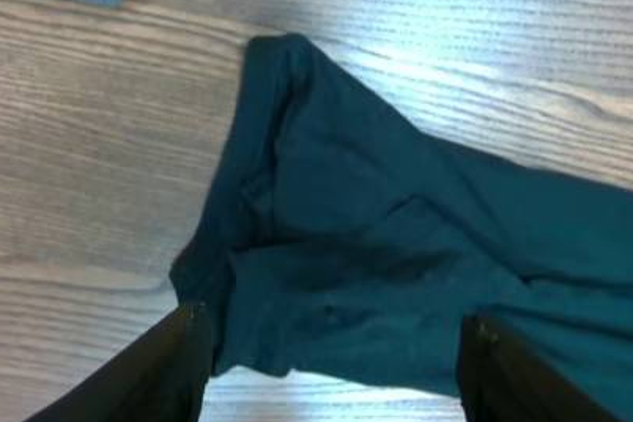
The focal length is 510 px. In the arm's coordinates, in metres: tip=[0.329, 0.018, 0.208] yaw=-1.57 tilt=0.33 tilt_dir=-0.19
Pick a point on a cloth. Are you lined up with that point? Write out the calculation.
Cloth: pixel (380, 233)
Where the gripper would land: (315, 159)
Gap right in the image ~ 0.039 m
Gap up in the image ~ -0.045 m
Image right, in the arm's axes = (cos(yaw), sin(yaw)) = (cos(-1.57), sin(-1.57)) = (0.001, -1.000)
Image up, in the arm's axes = (-sin(yaw), cos(yaw)) = (1.000, 0.001)
Move = gap right * image right + gap up * image up = 0.039 * (0.001, -1.000) + (-0.045) * (1.000, 0.001) = (-0.045, -0.039) m
Target = tip + move = (0.329, 0.018) + (-0.045, -0.039) = (0.284, -0.021) m
Distance to move = sqrt((-0.045)**2 + (-0.039)**2) = 0.060 m
Lined up (within 0.02 m)? 0.060 >= 0.02, so no
